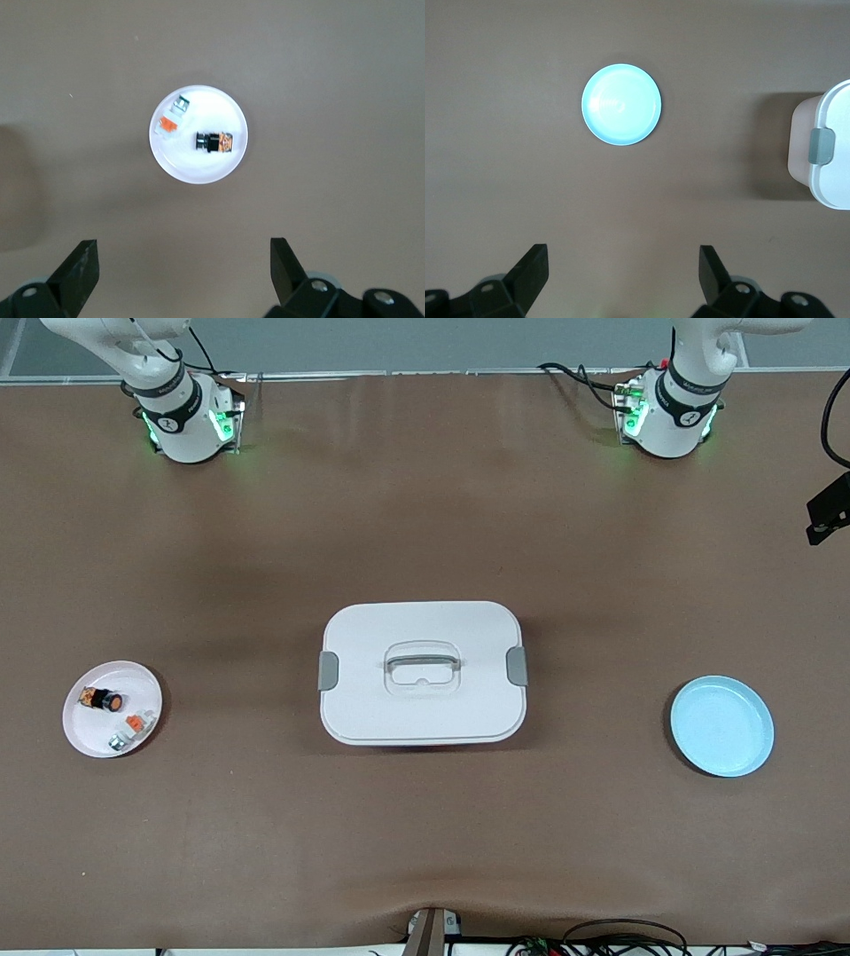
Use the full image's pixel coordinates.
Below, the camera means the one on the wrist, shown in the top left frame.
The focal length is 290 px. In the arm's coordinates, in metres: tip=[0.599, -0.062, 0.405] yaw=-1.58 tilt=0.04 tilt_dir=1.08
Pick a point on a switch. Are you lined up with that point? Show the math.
Switch: pixel (213, 142)
Spot straight below the gripper: (203, 149)
Gap right in the picture ~ 0.019 m
Gap up in the picture ~ 0.013 m
Picture right, in the arm's axes = (cos(yaw), sin(yaw)) = (cos(-1.58), sin(-1.58)) = (-0.009, -1.000)
Picture up, in the arm's axes = (-sin(yaw), cos(yaw)) = (1.000, -0.009)
Move = gap right * picture right + gap up * picture up = 0.019 * (-0.009, -1.000) + 0.013 * (1.000, -0.009) = (0.013, -0.019) m
Target = tip + move = (0.599, -0.062) + (0.013, -0.019) = (0.612, -0.081) m
Distance to move = sqrt(0.013**2 + (-0.019)**2) = 0.023 m
Lined up (within 0.02 m)? 0.023 >= 0.02, so no
